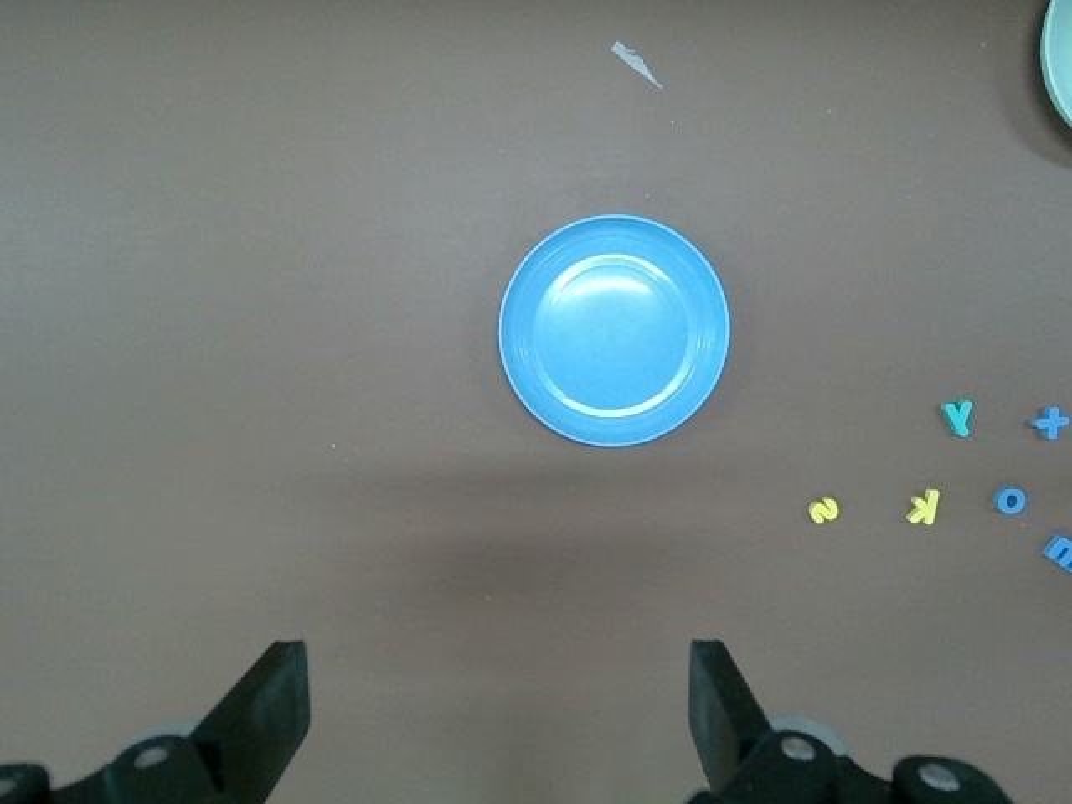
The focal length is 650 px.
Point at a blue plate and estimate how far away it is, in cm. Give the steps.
Location: (615, 314)
Opposite edges: (532, 411), (696, 248)
Span in pixels = √((696 - 532)² + (411 - 248)²) = 231 px
True span ≈ 19.6 cm
Distance = focal length · true span / span in pixels = 650 · 19.6 / 231 = 55.2 cm
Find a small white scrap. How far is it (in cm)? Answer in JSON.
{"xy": [627, 54], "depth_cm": 54.9}
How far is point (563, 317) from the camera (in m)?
0.569
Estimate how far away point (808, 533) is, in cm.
59.9
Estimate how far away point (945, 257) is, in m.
0.568
